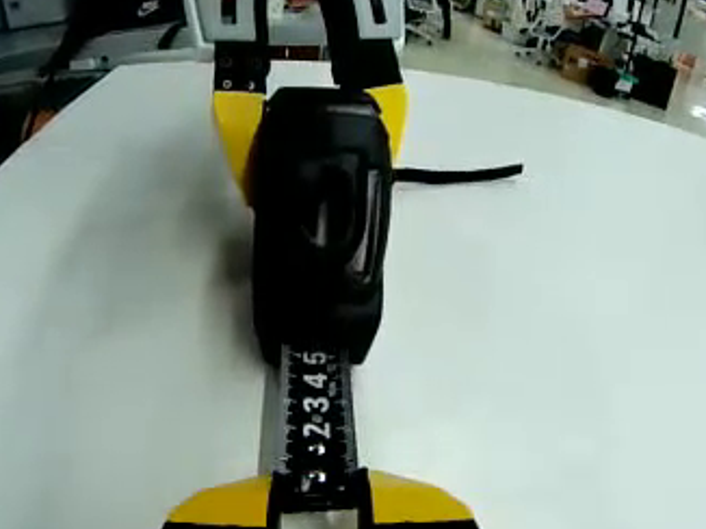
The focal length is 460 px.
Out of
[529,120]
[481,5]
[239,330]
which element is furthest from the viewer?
[481,5]

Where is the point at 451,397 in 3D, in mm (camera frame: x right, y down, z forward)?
(37, 50, 164)

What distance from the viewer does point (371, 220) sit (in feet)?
0.466

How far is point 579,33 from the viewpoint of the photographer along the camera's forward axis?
3.917m

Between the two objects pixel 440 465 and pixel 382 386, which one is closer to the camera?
pixel 440 465

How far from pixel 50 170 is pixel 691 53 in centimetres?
616.1

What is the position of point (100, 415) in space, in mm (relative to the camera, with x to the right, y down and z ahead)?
(-87, 53, 137)

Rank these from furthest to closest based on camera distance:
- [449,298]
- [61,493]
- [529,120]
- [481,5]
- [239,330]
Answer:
[481,5] > [529,120] > [449,298] > [239,330] > [61,493]

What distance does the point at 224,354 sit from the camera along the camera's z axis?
16.7 cm

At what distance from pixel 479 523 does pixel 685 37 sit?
617.8 centimetres

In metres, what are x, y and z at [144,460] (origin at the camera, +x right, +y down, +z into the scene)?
(-0.067, 0.064, 0.128)

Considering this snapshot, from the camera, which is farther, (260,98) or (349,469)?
(260,98)

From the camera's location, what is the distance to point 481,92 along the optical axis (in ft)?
1.573

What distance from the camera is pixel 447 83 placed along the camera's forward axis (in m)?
0.487

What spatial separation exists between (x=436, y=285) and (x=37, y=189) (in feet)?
0.815

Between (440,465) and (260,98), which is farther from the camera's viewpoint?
(260,98)

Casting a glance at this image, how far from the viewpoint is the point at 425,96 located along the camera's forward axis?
0.434 meters

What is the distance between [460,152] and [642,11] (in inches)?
222.82

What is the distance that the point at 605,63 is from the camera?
12.141 feet

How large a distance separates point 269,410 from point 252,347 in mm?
29

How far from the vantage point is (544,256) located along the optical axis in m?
0.243

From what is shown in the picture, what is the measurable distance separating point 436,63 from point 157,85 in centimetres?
353.6

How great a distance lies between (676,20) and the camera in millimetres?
3889
